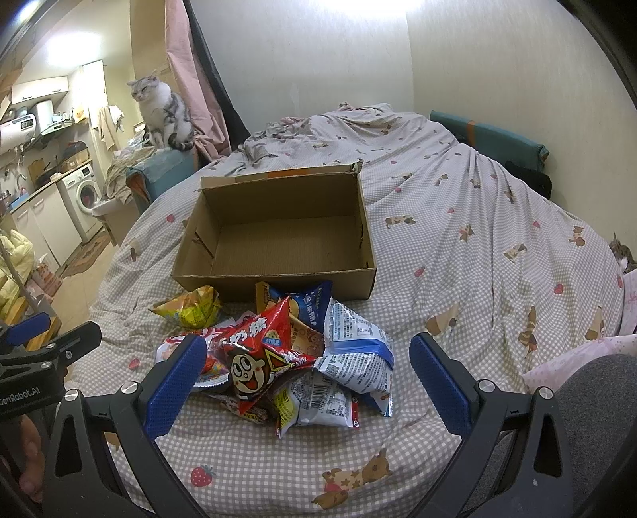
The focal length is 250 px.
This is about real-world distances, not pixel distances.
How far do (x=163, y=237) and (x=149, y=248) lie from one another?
0.137ft

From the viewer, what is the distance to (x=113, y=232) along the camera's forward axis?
83.5cm

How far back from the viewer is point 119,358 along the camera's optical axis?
0.279m

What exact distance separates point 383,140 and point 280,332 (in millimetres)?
1222

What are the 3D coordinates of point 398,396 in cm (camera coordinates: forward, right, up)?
(22.8, 9.8, -14.4)

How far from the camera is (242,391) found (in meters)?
0.209

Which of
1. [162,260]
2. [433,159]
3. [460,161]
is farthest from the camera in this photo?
[433,159]

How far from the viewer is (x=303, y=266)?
0.409 meters

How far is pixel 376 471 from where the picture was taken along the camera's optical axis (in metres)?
0.152

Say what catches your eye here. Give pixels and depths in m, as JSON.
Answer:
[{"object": "empty cardboard box", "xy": [278, 285], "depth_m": 0.307}, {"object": "yellow bag", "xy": [191, 309], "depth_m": 0.288}, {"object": "blue bag", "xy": [311, 307], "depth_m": 0.295}]

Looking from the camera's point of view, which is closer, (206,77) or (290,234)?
(290,234)

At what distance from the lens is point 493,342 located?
0.241 metres

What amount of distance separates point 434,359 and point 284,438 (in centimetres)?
19.9

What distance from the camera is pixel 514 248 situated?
0.363 metres

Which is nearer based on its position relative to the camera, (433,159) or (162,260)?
(162,260)

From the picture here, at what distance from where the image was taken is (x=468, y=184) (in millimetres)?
518

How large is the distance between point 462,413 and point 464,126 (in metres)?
1.479

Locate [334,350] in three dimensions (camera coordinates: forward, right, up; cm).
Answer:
(23.1, 2.6, -8.4)
